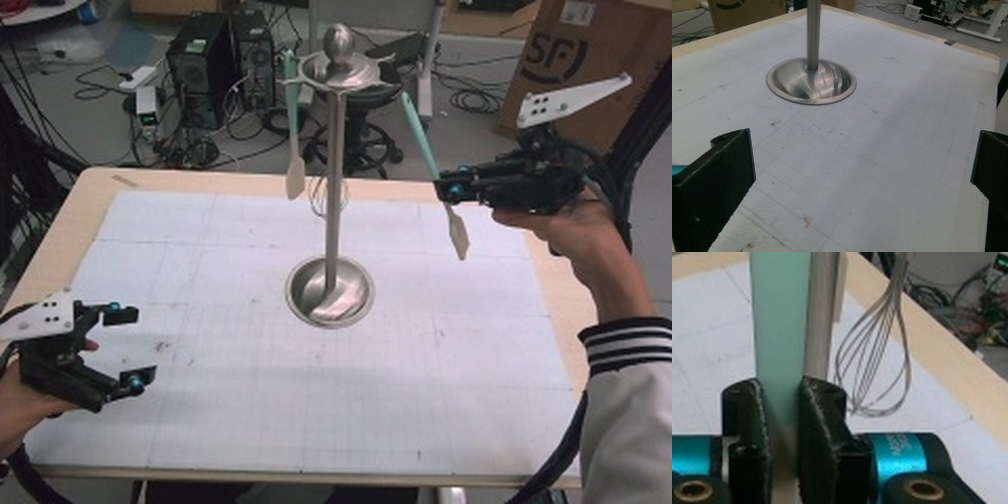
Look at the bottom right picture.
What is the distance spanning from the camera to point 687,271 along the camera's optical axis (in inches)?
27.64

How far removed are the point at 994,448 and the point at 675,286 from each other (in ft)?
1.52

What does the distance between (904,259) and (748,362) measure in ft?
1.07

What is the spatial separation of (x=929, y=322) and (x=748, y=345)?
0.808ft

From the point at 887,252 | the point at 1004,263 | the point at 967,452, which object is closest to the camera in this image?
the point at 967,452

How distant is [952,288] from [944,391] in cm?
135.6

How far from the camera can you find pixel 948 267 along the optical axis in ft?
6.29

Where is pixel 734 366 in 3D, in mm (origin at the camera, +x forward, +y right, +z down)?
(539, -127, -14)

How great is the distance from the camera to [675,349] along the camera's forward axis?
552 mm

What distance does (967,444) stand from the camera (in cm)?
49.4

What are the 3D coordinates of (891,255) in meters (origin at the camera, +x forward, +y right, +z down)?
(1.602, 0.157, -0.404)

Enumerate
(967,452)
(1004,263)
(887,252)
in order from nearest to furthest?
(967,452)
(887,252)
(1004,263)

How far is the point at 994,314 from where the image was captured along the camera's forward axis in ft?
5.45

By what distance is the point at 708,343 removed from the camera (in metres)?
0.56

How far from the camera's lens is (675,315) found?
0.60 metres

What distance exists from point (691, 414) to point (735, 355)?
4.09 inches

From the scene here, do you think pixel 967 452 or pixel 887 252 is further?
pixel 887 252

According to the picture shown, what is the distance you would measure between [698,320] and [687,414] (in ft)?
0.54

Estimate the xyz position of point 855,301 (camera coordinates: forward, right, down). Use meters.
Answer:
(0.649, 0.018, -0.104)

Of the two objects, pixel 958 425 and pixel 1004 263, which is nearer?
pixel 958 425

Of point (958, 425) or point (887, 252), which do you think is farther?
point (887, 252)

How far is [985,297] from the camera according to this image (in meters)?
1.73

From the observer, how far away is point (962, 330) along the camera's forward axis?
1607 millimetres
